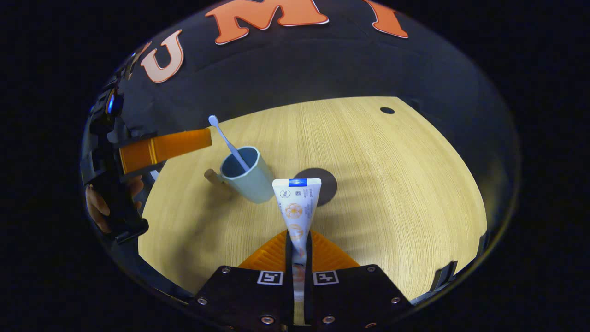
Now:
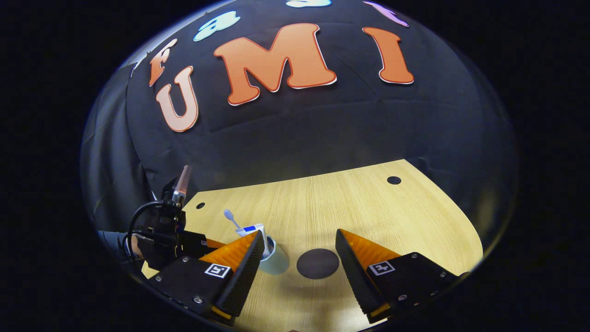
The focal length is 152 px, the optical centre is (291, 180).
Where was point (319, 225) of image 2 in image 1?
[312, 144]
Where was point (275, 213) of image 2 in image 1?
[266, 138]
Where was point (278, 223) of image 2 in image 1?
[268, 144]
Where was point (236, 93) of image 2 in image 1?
[224, 35]
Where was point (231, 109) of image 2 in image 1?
[218, 48]
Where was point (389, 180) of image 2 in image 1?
[382, 109]
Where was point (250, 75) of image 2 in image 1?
[240, 20]
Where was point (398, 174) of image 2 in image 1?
[391, 106]
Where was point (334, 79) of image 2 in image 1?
[326, 20]
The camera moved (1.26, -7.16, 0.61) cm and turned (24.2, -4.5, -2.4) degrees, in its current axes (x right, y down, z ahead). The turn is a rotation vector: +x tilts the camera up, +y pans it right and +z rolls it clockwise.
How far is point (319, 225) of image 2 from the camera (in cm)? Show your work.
Same point in image 1: (312, 144)
Lens distortion: too large to triangulate
Depth: about 38.6 cm
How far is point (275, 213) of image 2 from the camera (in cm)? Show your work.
Same point in image 1: (266, 138)
Lens distortion: too large to triangulate
Depth: about 47.9 cm
